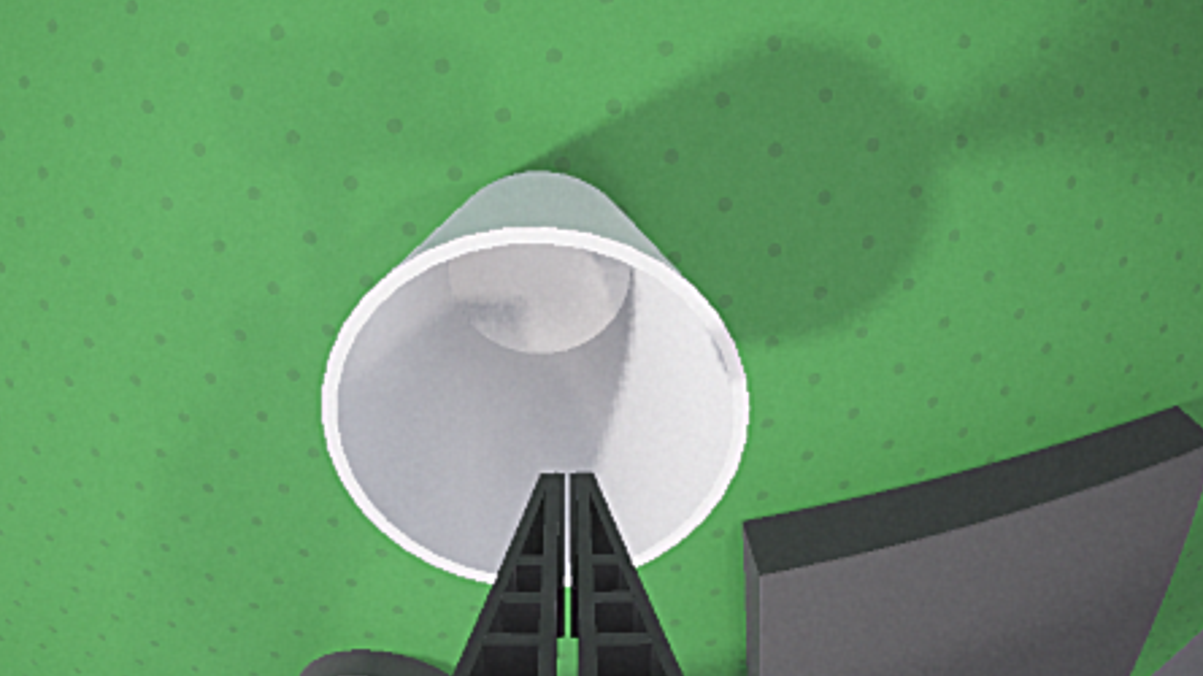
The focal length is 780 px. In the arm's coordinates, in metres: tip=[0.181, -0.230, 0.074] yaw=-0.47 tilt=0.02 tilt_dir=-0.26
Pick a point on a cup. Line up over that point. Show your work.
Cup: pixel (533, 379)
Spot straight below the gripper: (559, 247)
Offset right in the picture ≈ -0.009 m
Offset up in the picture ≈ -0.039 m
Picture right, in the arm's axes = (cos(yaw), sin(yaw)) = (cos(-0.47), sin(-0.47)) = (0.892, -0.453)
Picture up, in the arm's axes = (-sin(yaw), cos(yaw)) = (0.453, 0.892)
Move = offset right · picture right + offset up · picture up = -0.009 · (0.892, -0.453) + (-0.039) · (0.453, 0.892) = (-0.026, -0.031) m
New position = tip + move = (0.181, -0.230) + (-0.026, -0.031) = (0.155, -0.261) m
Length of the move = √((-0.026)² + (-0.031)²) = 0.040 m
Lined up to begin with (within 0.02 m)? 0.040 ≥ 0.02, so no
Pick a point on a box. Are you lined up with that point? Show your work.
Box: pixel (955, 625)
Spot straight below the gripper: (559, 247)
Offset right in the picture ≈ 0.163 m
Offset up in the picture ≈ -0.160 m
Picture right, in the arm's axes = (cos(yaw), sin(yaw)) = (cos(-0.47), sin(-0.47)) = (0.892, -0.453)
Picture up, in the arm's axes = (-sin(yaw), cos(yaw)) = (0.453, 0.892)
Move = offset right · picture right + offset up · picture up = 0.163 · (0.892, -0.453) + (-0.160) · (0.453, 0.892) = (0.073, -0.217) m
New position = tip + move = (0.181, -0.230) + (0.073, -0.217) = (0.254, -0.447) m
Length of the move = √(0.073² + (-0.217)²) = 0.229 m
Lined up (within 0.02 m)? 0.229 ≥ 0.02, so no
